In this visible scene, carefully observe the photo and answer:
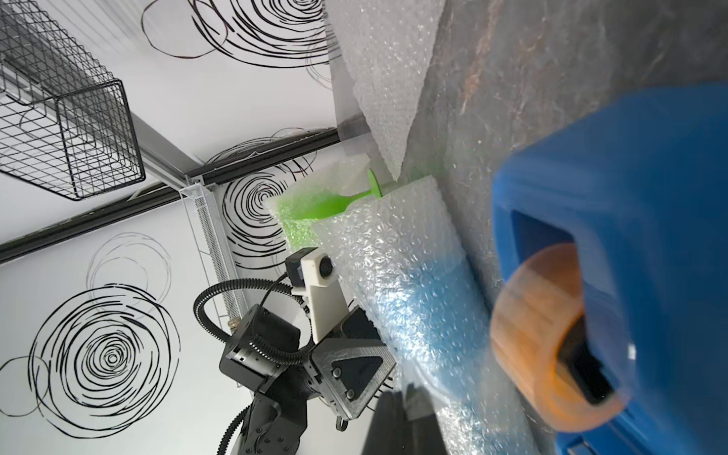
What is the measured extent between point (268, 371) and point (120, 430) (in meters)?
0.711

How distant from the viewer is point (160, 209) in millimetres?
931

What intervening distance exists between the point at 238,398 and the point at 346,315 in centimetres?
64.7

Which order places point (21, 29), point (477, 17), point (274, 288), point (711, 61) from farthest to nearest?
point (21, 29) → point (274, 288) → point (477, 17) → point (711, 61)

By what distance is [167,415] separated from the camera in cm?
86.5

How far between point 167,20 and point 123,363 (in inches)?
28.95

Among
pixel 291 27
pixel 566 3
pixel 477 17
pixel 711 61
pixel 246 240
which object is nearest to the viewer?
pixel 711 61

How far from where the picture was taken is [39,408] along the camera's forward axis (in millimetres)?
870

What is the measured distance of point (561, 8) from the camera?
0.334ft

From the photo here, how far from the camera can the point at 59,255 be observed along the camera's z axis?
0.922 metres

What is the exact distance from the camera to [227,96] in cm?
73.0

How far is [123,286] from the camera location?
91.0 centimetres

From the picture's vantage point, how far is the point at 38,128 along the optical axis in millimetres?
514

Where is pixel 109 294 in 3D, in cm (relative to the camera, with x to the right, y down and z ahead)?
(-60.9, 14.8, 90.7)

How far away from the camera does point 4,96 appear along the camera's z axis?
1.635 feet

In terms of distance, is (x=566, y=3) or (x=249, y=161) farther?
(x=249, y=161)

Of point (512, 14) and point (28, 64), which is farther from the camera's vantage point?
point (28, 64)

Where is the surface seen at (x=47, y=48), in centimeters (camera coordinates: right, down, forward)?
(-42.2, -22.7, 50.0)

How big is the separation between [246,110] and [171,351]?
56.4 cm

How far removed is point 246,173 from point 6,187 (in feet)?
1.441

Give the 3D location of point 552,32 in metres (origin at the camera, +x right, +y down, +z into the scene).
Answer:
(0.066, -0.064, 0.109)

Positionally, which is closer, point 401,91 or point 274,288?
point 401,91

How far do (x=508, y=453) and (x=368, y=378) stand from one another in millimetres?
120
